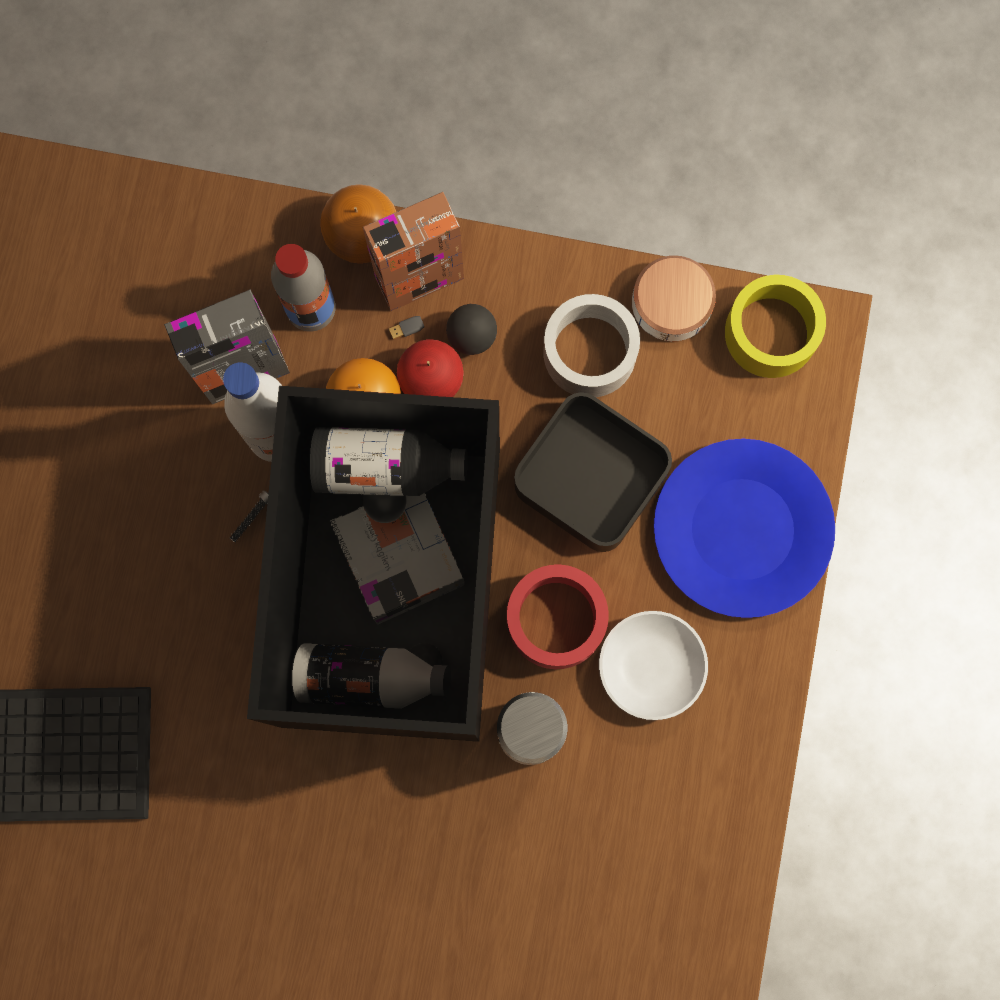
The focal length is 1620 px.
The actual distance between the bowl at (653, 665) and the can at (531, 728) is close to 0.18 m.
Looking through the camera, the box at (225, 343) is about 1.52 m away.
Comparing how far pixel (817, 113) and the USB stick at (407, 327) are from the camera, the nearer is the USB stick at (407, 327).
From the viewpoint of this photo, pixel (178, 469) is 1.67 m away.
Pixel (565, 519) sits 1.62 m from the camera.
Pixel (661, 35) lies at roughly 2.53 m from the camera.
